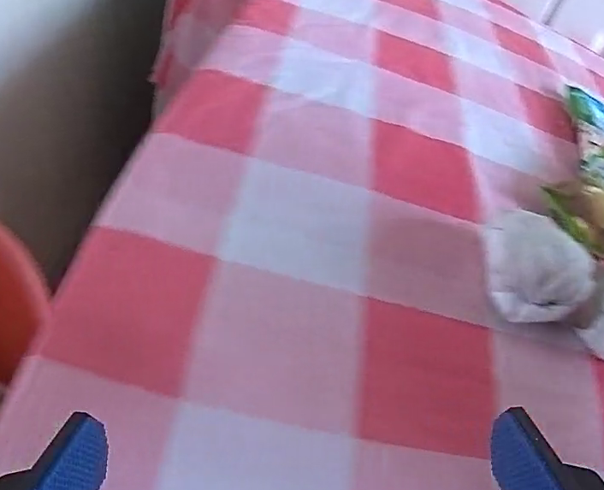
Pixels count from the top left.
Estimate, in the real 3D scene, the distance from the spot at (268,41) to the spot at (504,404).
approx. 23.1 cm
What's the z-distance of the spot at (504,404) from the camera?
approx. 17.9 cm
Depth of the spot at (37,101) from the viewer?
approx. 51.5 cm
